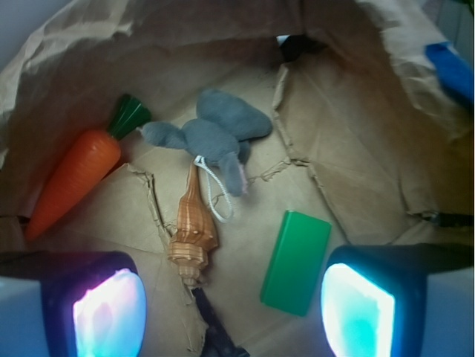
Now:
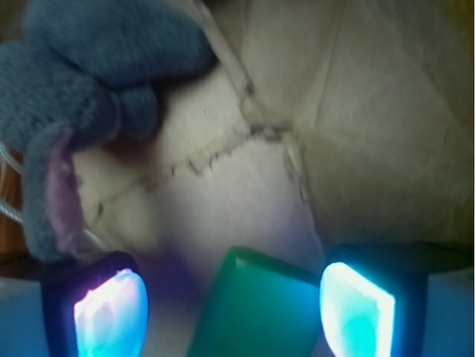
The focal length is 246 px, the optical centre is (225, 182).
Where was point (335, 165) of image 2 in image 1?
[325, 176]
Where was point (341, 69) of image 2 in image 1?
[325, 137]
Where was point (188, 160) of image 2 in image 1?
[261, 175]
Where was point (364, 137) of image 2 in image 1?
[336, 165]
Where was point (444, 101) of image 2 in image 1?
[368, 150]
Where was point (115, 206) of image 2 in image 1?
[225, 197]
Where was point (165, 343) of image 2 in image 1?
[254, 263]
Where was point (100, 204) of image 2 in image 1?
[217, 197]
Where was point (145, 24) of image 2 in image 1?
[253, 118]
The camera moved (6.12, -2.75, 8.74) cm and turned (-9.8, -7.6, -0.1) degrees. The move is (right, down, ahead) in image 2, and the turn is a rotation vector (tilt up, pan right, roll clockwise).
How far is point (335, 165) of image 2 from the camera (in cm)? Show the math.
Same point in image 1: (325, 176)
Lens distortion: small
Without the rotation = (325, 176) rotated by (9.8, 7.6, 0.1) degrees = (368, 132)
Disparity in x = 368 - 335 = 33 px
Pixels from centre = 368 - 225 = 143 px
Depth = (focal length * move right - pixels from centre * move ahead) / disparity = (246 * 6.12 - 143 * 8.74) / 33 = (1505.52 - 1249.82) / 33 = 255.7 / 33 = 7.7 cm
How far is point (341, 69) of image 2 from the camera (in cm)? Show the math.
Same point in image 1: (325, 137)
Lens distortion: small
Without the rotation = (325, 137) rotated by (9.8, 7.6, 0.1) degrees = (372, 87)
Disparity in x = 372 - 341 = 31 px
Pixels from centre = 372 - 225 = 147 px
Depth = (focal length * move right - pixels from centre * move ahead) / disparity = (246 * 6.12 - 147 * 8.74) / 31 = (1505.52 - 1284.78) / 31 = 220.74 / 31 = 7.1 cm
